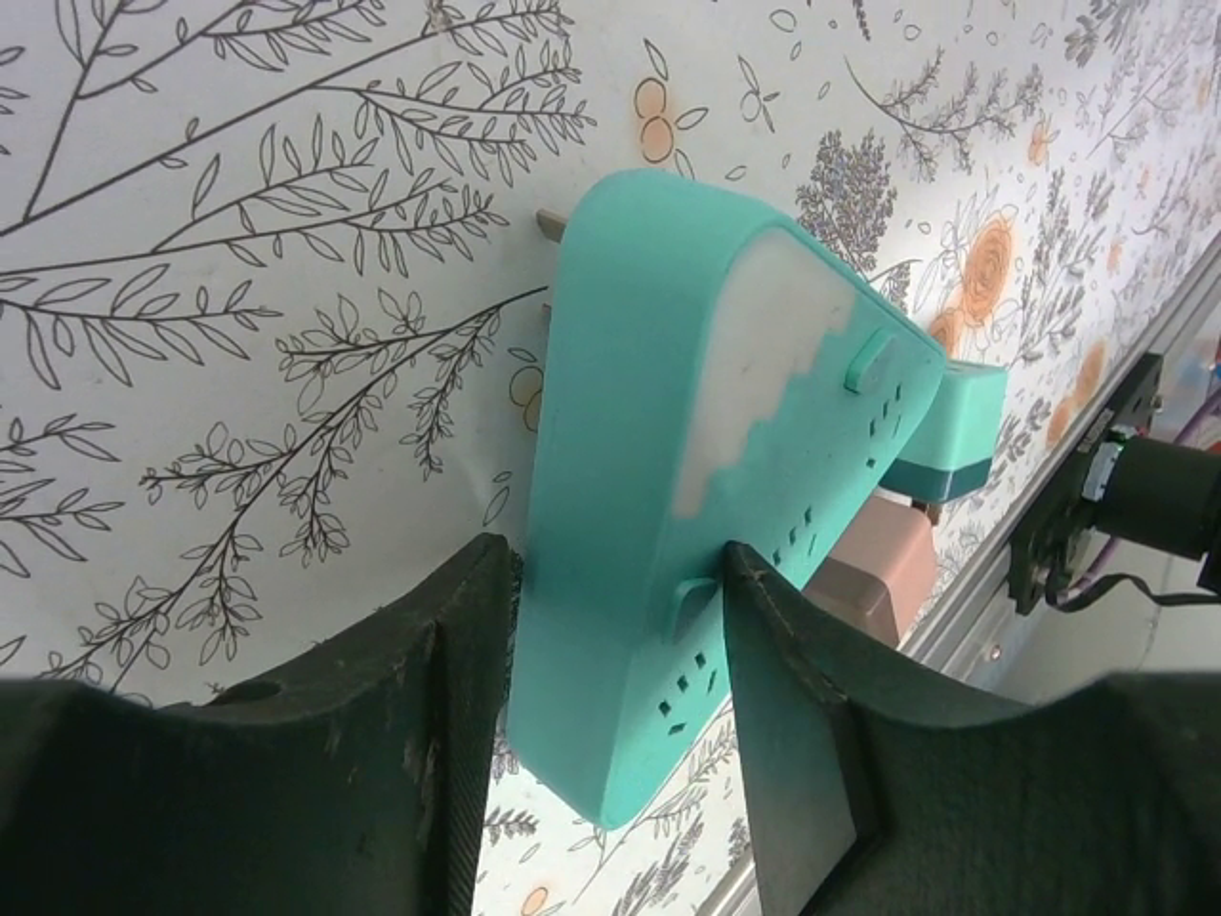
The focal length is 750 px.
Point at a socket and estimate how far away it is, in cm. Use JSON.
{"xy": [706, 497], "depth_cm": 12.3}
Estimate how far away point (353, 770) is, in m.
0.064
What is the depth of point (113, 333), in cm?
10.1
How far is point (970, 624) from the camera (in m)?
0.399
